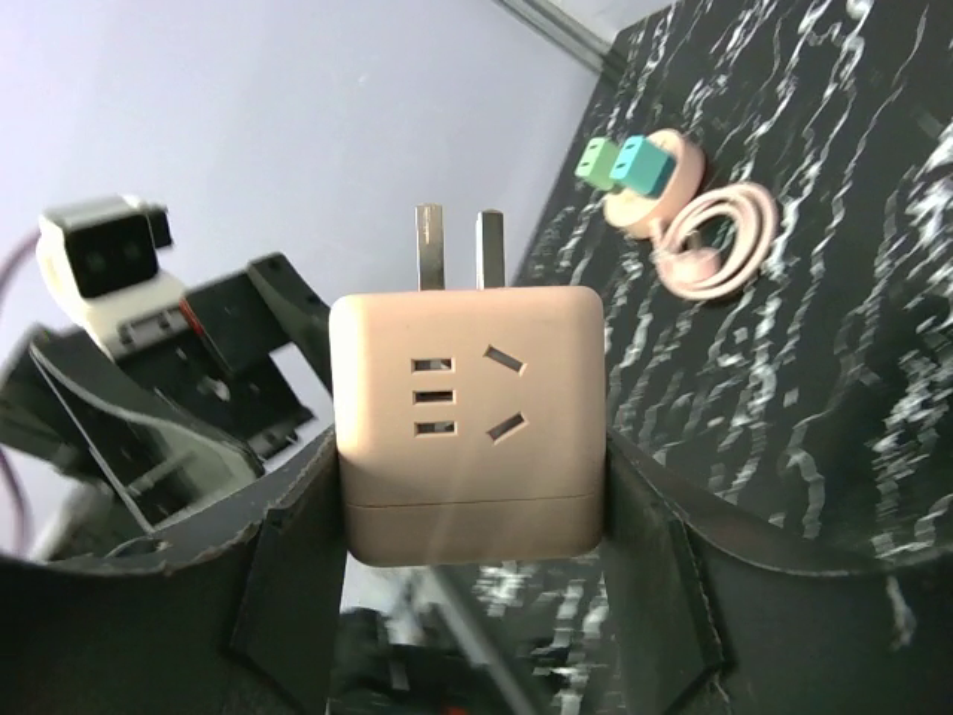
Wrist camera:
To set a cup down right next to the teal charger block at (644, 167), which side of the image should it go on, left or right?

Right.

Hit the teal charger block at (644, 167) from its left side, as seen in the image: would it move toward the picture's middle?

No.

